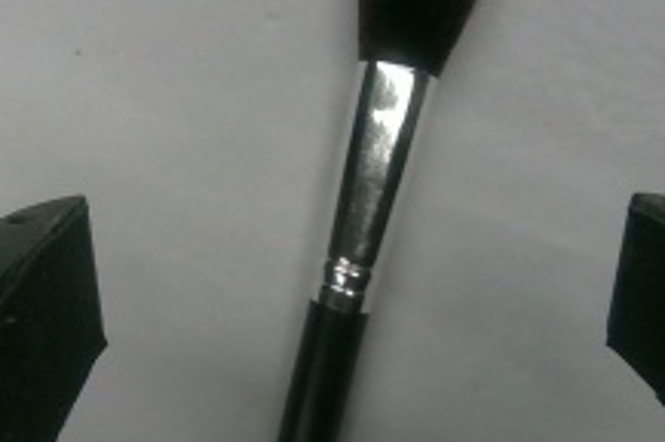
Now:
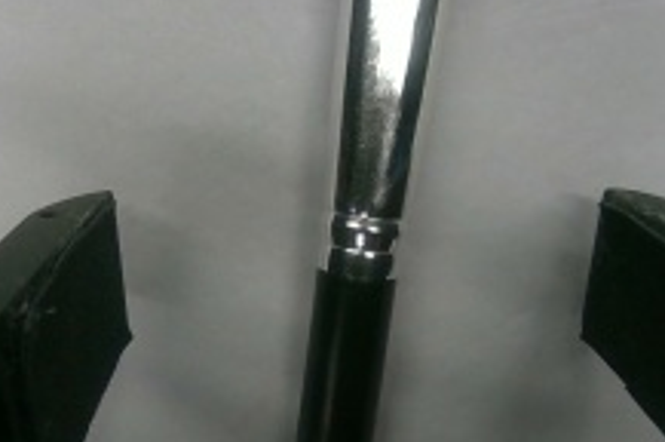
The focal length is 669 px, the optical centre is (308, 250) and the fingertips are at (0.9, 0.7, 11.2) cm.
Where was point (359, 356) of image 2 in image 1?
[332, 367]
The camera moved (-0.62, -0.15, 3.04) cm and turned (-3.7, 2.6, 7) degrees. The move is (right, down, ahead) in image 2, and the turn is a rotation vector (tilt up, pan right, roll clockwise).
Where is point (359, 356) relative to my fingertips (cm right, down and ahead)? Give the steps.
In image 1: (332, 367)
Lens distortion: small
Corrected for the turn = (332, 367) rotated by (3.7, -2.6, -7) degrees = (313, 321)
Shift in x = 313 - 359 = -46 px
Pixels from centre = 313 - 308 = 5 px
Depth = (focal length * move right - pixels from centre * move ahead) / shift = (669 * (-0.62) - 5 * 3.04) / (-46) = (-414.78 - 15.2) / (-46) = -429.98 / (-46) = 9.3 cm
Right of the camera = (x - centre x) * depth / focal length = (359 - 308) * 9.3 / 669 = 0.7 cm
Down from the camera = (y - centre y) * depth / focal length = (356 - 250) * 9.3 / 669 = 1.5 cm
From the fingertips = (right, down, depth) - fingertips = (0.7, 1.5, 9.3) - (0.9, 0.7, 11.2) = (-0.2, 0.8, -1.9) cm
Between the fingers? yes
